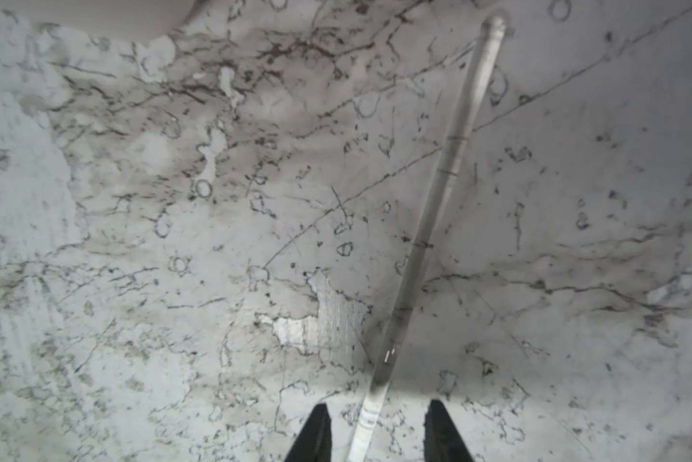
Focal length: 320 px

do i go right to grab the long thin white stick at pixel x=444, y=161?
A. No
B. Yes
B
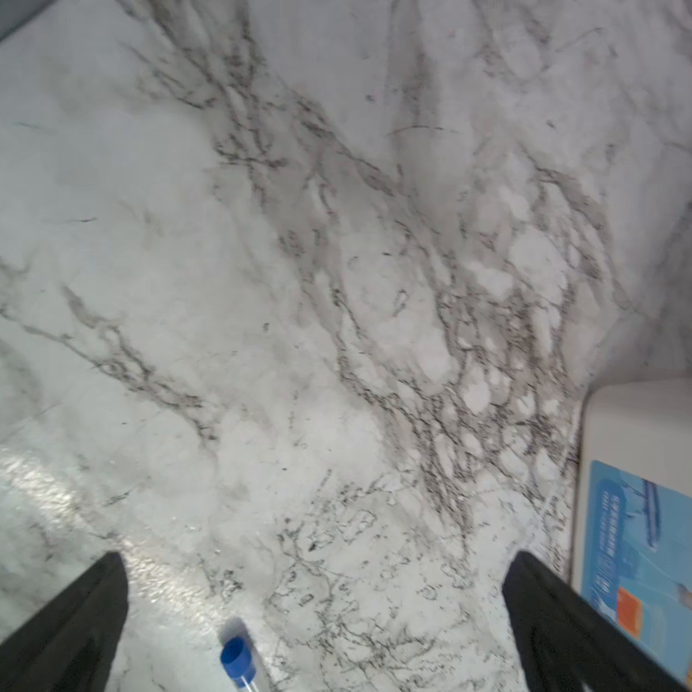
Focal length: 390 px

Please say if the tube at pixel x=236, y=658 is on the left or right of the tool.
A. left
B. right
A
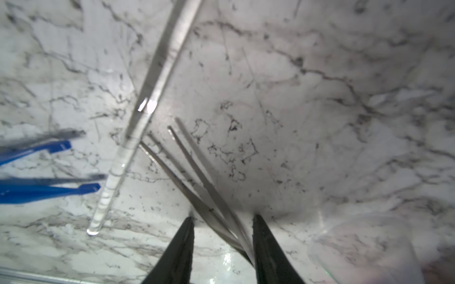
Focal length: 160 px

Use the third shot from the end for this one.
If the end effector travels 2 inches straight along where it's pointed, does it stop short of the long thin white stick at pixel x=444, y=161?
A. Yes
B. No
B
